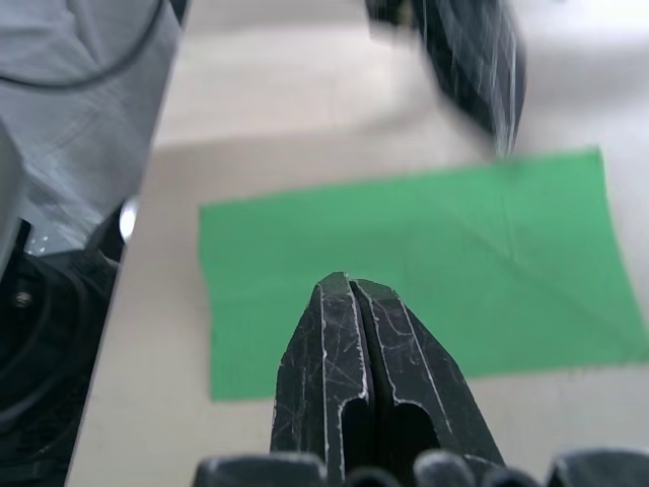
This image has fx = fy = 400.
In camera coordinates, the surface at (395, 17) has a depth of 15.7 cm.
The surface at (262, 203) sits 19.6 cm from the camera.
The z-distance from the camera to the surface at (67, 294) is 26.3 cm.
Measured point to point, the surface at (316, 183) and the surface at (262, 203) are 2.9 cm apart.
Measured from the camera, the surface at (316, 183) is 19.9 cm away.
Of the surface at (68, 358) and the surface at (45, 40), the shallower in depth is the surface at (68, 358).
